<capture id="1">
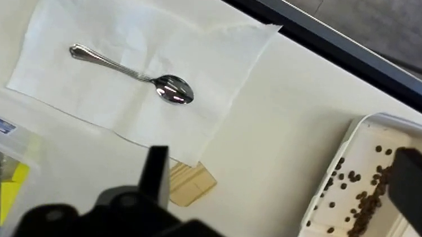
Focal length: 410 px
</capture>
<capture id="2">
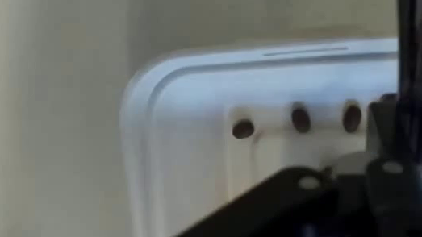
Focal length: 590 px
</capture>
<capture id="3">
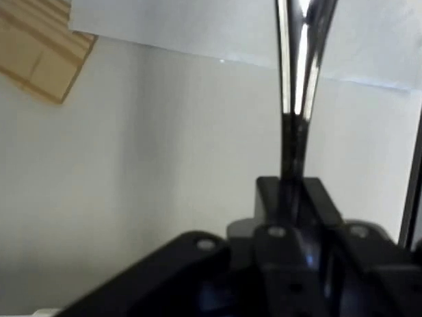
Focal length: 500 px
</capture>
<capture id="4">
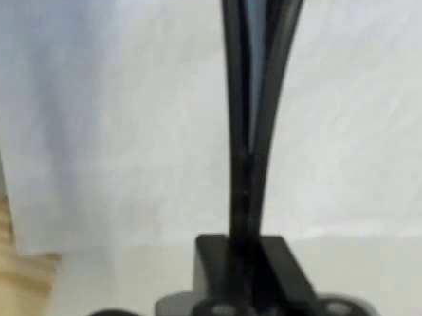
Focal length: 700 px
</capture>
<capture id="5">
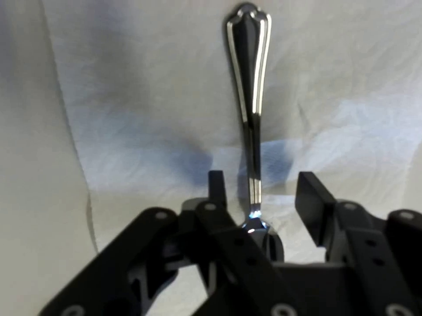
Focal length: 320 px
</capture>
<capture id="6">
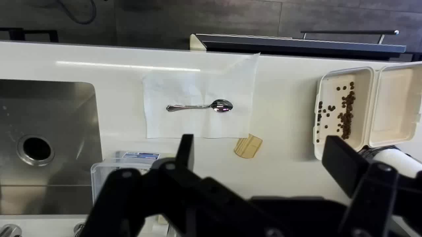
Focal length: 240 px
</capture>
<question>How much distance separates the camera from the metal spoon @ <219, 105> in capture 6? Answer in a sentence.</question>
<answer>By my estimate, the metal spoon @ <219, 105> in capture 6 is 62.5 cm from the camera.</answer>
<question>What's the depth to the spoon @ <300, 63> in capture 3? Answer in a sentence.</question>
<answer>In camera coordinates, the spoon @ <300, 63> in capture 3 has a depth of 15.8 cm.</answer>
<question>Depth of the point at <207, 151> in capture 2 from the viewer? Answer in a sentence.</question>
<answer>Relative to the camera, the point at <207, 151> in capture 2 sits at a depth of 28.7 cm.</answer>
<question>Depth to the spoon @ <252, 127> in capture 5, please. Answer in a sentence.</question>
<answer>Along the camera's viewing axis, the spoon @ <252, 127> in capture 5 is 15.9 cm out.</answer>
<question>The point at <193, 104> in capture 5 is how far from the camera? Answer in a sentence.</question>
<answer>The photo places the point at <193, 104> in capture 5 at a depth of 15.4 cm.</answer>
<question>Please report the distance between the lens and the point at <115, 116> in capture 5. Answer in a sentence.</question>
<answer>By my estimate, the point at <115, 116> in capture 5 is 15.3 cm from the camera.</answer>
